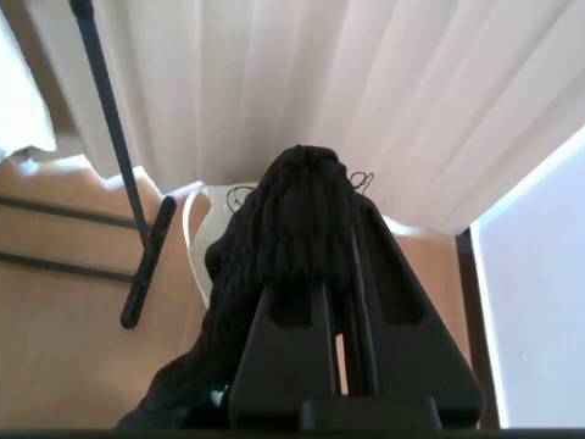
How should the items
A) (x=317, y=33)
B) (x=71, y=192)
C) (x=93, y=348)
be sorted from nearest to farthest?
(x=317, y=33)
(x=93, y=348)
(x=71, y=192)

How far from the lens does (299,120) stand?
38.99 inches

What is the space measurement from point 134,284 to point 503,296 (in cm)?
100.8

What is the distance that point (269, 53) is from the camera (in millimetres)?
841

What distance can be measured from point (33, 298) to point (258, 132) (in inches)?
28.28

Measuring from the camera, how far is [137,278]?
1.076 meters

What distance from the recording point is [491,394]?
106.5 centimetres

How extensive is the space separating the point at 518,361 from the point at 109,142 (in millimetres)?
1226

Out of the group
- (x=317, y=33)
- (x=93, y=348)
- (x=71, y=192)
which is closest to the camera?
(x=317, y=33)

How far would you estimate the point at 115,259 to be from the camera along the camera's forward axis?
112.2 cm

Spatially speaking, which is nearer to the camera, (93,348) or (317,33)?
(317,33)

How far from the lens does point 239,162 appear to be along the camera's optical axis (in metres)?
1.157

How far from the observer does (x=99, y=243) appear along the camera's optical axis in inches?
44.81

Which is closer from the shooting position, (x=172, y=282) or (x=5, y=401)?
(x=5, y=401)

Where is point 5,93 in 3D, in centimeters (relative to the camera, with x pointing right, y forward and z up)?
(-56.3, 78.9, 24.8)

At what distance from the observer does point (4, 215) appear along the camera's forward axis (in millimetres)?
1129

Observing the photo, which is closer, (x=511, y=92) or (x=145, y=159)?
(x=511, y=92)

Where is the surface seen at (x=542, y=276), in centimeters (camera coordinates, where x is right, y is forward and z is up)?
(61.3, 96.4, -13.9)

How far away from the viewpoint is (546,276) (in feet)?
3.117

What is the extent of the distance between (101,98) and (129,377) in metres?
0.674

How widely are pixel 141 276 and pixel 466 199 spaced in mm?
950

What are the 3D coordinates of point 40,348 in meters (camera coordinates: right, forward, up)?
(-0.610, 0.973, -0.312)

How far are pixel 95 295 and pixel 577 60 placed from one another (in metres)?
1.231
